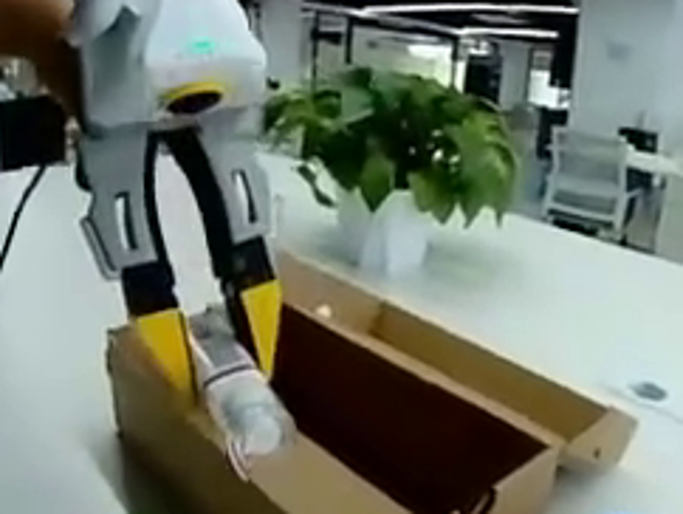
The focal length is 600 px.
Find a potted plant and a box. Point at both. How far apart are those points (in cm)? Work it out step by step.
Potted plant: at (416, 153), depth ≈ 80.2 cm
Box: at (405, 501), depth ≈ 39.5 cm
Gap across the image ≈ 31.6 cm
Depth gap = 80.2 - 39.5 = 40.7 cm
Straight-line distance = √(gap across the image² + depth gap²) = √(31.6² + 40.7²) = 51.5 cm
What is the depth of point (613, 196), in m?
3.222
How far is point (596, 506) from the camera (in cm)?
39.7
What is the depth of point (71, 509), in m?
0.348
